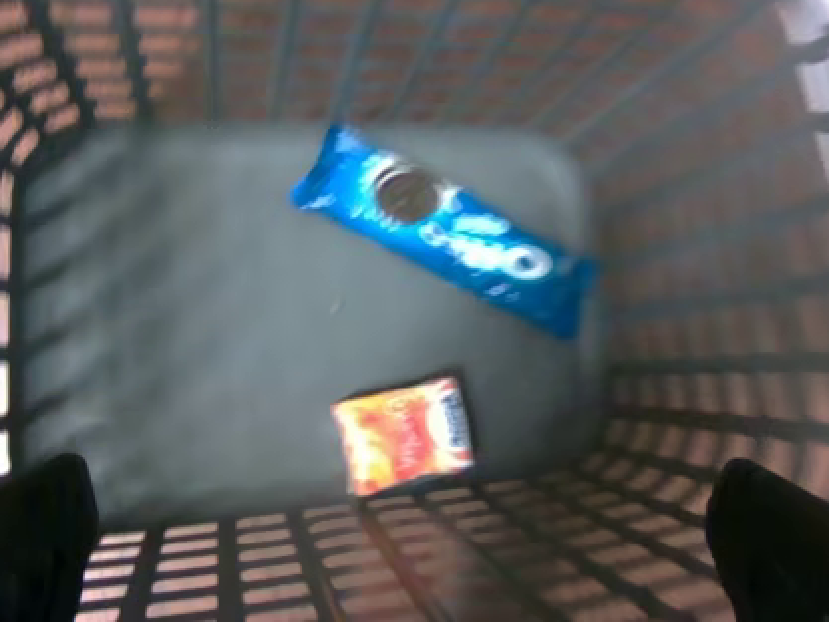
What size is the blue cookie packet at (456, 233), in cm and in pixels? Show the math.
Real span ≈ 19.4 cm
Endpoints: (317, 164), (583, 297)
Span in pixels = sqrt((583 - 317)^2 + (297 - 164)^2) = 297 px
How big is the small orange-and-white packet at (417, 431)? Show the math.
Real span ≈ 7.3 cm
Endpoints: (344, 450), (465, 419)
Span in pixels = sqrt((465 - 344)^2 + (450 - 419)^2) = 125 px
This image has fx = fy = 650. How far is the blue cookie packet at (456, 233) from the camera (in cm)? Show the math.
Distance = focal length * real span / span in pixels = 650 * 19.4 / 297 = 42.5 cm
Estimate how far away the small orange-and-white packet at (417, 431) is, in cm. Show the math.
Distance = focal length * real span / span in pixels = 650 * 7.3 / 125 = 38.0 cm
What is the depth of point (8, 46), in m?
0.281
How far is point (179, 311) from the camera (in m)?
0.377
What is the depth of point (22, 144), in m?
0.341
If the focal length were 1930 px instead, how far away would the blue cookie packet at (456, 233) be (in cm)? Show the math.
Distance = focal length * real span / span in pixels = 1930 * 19.4 / 297 = 126.1 cm
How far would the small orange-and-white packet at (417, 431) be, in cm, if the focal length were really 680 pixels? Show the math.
Distance = focal length * real span / span in pixels = 680 * 7.3 / 125 = 39.7 cm
